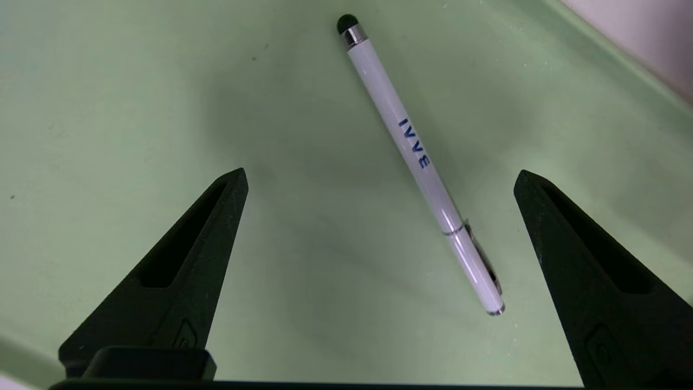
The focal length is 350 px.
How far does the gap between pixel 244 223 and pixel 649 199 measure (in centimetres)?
17.7

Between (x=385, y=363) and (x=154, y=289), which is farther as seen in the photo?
(x=385, y=363)

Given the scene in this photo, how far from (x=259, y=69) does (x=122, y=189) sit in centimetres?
8.2

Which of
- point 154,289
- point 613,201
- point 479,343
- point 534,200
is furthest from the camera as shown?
point 479,343

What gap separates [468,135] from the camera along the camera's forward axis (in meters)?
0.14

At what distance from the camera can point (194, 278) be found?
0.257 feet

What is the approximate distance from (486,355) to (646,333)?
0.13 m

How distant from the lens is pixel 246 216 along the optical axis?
0.16 metres

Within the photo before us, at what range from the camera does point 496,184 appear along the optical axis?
150 millimetres

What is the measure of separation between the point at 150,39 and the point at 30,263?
12.5 centimetres

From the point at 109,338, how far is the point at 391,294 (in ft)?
0.41

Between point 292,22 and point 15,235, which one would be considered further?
point 15,235

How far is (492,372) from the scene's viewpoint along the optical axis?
181 millimetres

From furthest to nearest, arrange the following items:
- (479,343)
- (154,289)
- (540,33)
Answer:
1. (479,343)
2. (540,33)
3. (154,289)

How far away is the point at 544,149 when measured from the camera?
145 millimetres

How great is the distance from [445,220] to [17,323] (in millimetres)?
220

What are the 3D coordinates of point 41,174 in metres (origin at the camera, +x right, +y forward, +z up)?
(-0.136, 0.153, 0.010)

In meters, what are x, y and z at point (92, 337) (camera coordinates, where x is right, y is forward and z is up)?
(-0.045, 0.061, -0.025)

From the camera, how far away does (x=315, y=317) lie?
6.81 inches

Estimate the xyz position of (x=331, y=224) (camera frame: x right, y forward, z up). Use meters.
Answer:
(-0.008, 0.157, -0.012)

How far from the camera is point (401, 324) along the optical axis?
17.3 cm

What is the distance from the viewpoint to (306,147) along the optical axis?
147mm

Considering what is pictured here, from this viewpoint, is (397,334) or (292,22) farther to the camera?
(397,334)
